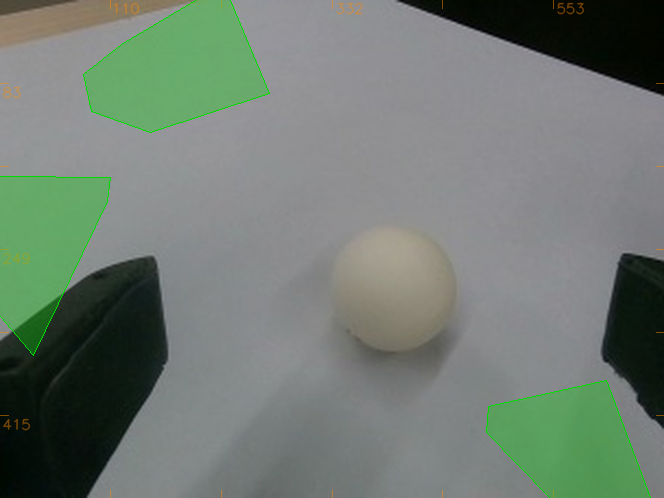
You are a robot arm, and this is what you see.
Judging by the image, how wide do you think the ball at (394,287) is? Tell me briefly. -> Just about 3.7 cm.
